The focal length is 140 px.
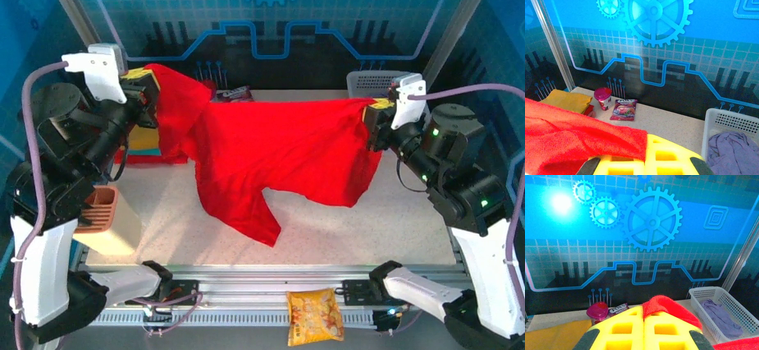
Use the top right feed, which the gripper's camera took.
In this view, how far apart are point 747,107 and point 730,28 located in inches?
13.69

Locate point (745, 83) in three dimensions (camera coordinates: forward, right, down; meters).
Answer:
(0.561, 0.407, -0.020)

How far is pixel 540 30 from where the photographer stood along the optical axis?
0.77 meters

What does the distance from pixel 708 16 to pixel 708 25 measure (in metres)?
0.03

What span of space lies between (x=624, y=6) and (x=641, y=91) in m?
0.42

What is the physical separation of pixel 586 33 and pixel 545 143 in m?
0.77

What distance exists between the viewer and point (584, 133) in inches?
2.87

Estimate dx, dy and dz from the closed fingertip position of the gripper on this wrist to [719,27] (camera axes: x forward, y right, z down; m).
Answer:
(0.401, 0.266, -0.249)

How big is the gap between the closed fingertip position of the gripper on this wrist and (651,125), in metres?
0.64

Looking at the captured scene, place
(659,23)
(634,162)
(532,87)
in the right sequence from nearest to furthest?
(634,162)
(659,23)
(532,87)

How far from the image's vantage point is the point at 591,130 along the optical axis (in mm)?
76

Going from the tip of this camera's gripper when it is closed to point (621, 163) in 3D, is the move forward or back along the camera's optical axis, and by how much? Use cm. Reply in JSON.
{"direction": "back", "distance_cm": 3.3}

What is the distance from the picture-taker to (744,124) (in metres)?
0.61

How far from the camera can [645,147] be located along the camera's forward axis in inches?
2.83

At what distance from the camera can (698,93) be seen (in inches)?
26.34

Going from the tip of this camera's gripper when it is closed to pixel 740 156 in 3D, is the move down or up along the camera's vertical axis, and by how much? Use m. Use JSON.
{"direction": "down", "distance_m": 0.220}

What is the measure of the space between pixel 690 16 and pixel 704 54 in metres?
0.15

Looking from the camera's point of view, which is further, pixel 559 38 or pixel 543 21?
pixel 559 38

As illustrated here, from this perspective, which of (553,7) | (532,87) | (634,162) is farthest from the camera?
(532,87)

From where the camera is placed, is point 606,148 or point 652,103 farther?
point 652,103

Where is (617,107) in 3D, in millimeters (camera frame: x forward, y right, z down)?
(775, -134, 104)

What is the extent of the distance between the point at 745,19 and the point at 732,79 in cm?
22.3

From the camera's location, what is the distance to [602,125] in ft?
0.26

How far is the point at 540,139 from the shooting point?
7.1 cm

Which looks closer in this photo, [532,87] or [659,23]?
[659,23]

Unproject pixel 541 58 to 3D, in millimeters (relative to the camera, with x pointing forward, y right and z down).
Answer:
(803, -572, -175)

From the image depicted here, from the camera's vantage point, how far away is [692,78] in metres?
0.64
